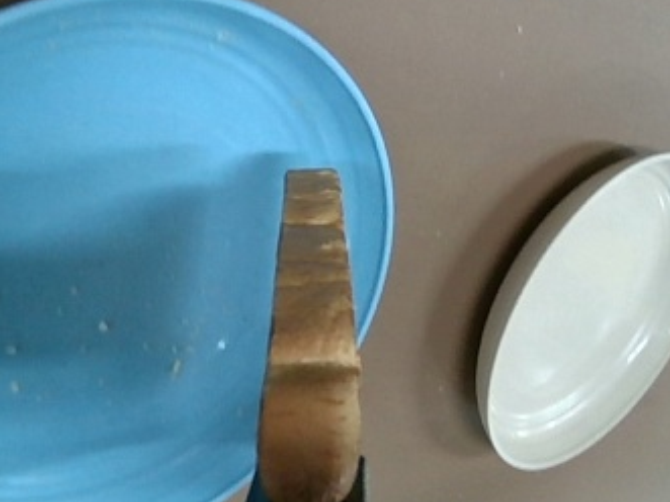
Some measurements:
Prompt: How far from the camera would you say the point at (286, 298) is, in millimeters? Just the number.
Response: 159

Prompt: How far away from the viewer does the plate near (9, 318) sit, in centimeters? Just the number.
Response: 24.6

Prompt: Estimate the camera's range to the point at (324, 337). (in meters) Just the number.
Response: 0.147

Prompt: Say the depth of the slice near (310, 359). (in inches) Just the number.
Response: 5.5

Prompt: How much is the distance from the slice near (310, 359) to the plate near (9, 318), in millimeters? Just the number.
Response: 144

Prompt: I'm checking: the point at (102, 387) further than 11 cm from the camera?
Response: yes

